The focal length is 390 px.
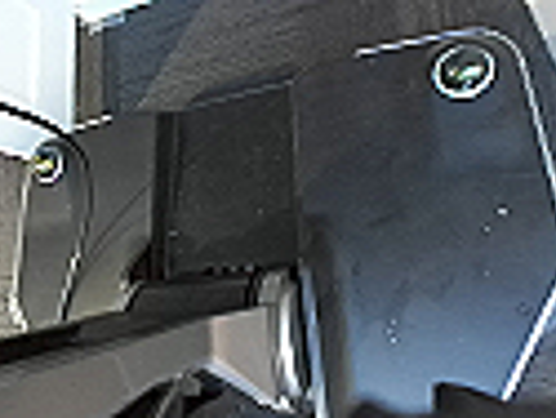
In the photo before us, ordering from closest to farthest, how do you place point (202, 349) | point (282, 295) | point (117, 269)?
point (202, 349) → point (282, 295) → point (117, 269)

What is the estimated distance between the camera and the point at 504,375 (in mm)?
349

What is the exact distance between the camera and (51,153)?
1.765 ft

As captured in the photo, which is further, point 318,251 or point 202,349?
point 318,251

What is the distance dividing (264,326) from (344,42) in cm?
60.4

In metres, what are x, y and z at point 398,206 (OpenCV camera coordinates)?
(0.120, -0.002, 0.405)

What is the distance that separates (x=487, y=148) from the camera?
395 millimetres

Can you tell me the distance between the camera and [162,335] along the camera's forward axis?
199mm

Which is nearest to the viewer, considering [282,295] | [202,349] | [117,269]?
[202,349]

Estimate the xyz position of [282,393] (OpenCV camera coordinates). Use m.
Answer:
(0.003, 0.152, 0.320)

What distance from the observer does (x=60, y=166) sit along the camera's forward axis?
0.532m

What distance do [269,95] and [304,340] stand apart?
1.062ft

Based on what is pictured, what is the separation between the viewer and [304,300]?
14.50 inches

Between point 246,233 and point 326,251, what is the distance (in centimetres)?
10.6

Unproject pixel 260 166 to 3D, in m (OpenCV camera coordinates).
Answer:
(-0.023, -0.054, 0.494)

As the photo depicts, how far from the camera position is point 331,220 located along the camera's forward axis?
419 millimetres

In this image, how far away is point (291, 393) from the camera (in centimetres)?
32.8

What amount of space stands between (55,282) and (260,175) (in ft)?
1.023

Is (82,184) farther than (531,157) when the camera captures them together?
Yes

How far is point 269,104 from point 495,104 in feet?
0.849

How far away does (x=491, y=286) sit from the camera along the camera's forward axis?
1.204 ft

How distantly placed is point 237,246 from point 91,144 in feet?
0.886
